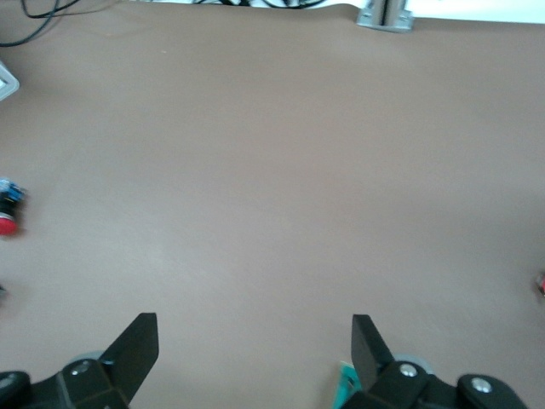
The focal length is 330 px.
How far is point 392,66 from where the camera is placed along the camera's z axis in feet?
1.586

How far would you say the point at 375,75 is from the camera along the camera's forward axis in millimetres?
481

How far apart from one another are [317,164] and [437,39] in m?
0.277

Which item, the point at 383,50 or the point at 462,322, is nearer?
the point at 462,322

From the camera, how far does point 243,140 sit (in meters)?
0.469

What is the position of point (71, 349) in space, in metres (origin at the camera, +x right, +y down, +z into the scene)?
(-0.238, 0.166, 0.383)

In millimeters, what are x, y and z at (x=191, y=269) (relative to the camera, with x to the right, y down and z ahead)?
(-102, 75, 402)

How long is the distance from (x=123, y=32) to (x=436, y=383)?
0.716 meters

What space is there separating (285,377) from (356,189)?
23.0cm

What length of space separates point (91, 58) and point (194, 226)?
40.9cm

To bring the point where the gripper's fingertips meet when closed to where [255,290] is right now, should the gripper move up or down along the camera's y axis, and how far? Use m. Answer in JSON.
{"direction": "down", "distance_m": 0.033}

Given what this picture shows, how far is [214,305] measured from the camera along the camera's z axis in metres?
0.380

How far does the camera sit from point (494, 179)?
15.47 inches

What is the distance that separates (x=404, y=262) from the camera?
36.9 cm

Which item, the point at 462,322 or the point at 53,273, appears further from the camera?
the point at 53,273

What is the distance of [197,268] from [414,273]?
25.1 centimetres

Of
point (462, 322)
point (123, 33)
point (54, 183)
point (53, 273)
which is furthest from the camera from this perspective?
point (123, 33)

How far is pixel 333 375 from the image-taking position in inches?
13.14

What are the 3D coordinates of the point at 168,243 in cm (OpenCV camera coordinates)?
(-13.7, 4.5, 42.1)

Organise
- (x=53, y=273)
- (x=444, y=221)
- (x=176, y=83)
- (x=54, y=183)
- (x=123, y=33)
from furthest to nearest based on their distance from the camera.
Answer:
(x=123, y=33), (x=176, y=83), (x=54, y=183), (x=53, y=273), (x=444, y=221)

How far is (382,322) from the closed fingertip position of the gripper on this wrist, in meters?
0.229

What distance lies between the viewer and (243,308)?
374 mm

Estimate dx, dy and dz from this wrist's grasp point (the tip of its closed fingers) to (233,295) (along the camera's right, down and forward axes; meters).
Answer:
(-0.038, 0.039, 0.218)

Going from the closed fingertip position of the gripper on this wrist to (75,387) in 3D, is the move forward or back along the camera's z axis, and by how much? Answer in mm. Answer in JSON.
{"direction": "back", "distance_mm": 67}

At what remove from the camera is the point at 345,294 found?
36.4cm

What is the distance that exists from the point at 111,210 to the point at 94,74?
0.926 feet

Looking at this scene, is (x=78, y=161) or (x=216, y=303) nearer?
(x=216, y=303)
